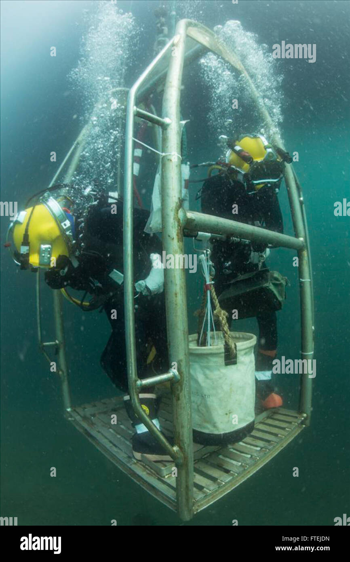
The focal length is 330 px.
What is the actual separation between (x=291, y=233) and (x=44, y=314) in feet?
38.8

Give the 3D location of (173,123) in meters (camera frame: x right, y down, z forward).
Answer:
(-0.01, -0.94, 1.96)

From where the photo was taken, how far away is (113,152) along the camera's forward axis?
27.3 ft

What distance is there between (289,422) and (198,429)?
127 centimetres

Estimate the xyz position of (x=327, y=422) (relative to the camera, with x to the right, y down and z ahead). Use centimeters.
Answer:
(356, 332, 769)

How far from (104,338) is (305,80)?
1245cm

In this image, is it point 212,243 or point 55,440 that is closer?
point 212,243

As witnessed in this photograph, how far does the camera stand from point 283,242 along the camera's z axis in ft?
9.46

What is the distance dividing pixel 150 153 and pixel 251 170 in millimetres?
5269

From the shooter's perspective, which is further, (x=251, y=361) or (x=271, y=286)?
(x=271, y=286)

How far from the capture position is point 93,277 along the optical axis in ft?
9.19

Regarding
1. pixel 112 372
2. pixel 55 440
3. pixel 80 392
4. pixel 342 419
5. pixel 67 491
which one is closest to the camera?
pixel 112 372

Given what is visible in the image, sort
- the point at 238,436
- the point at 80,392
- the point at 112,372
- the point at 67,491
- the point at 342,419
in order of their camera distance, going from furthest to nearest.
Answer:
1. the point at 80,392
2. the point at 67,491
3. the point at 342,419
4. the point at 112,372
5. the point at 238,436

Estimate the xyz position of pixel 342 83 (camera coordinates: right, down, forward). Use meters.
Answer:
(3.37, -3.99, 6.62)

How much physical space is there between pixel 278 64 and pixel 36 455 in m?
14.0

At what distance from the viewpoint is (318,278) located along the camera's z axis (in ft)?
27.0

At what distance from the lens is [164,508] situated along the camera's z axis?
23.7 feet

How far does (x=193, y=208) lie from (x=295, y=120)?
3715 millimetres

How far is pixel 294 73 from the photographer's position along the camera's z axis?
6.75m

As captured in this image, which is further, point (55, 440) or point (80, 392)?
point (80, 392)

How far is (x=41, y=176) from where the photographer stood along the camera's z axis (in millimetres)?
15391

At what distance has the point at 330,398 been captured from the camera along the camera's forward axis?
7.85m

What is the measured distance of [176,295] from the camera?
1.75m
